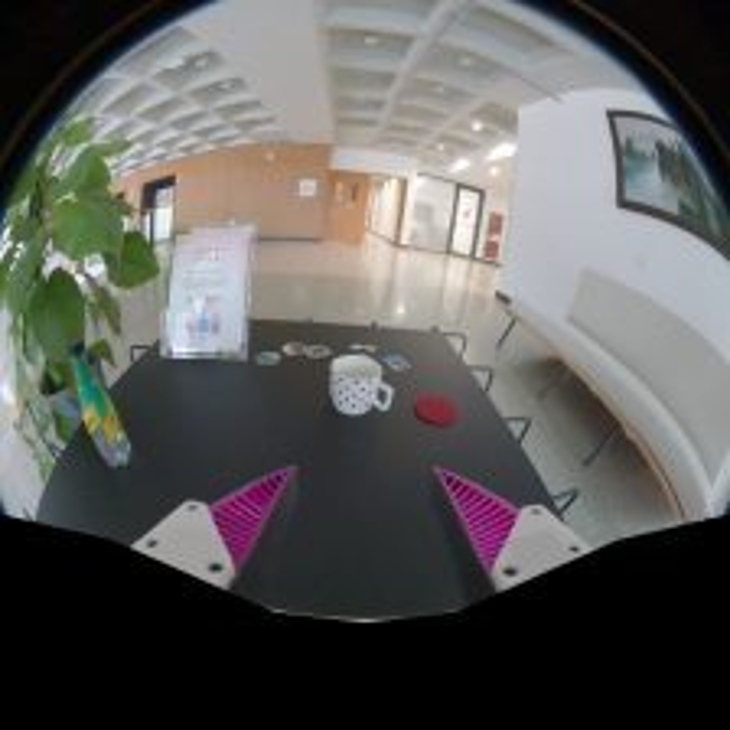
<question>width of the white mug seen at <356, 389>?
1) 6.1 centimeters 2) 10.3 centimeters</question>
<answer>2) 10.3 centimeters</answer>
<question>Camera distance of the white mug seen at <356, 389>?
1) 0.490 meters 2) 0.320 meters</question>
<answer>1) 0.490 meters</answer>
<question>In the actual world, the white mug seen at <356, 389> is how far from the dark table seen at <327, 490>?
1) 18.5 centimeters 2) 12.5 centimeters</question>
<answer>1) 18.5 centimeters</answer>
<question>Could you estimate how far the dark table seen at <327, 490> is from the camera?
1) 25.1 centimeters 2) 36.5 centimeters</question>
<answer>2) 36.5 centimeters</answer>
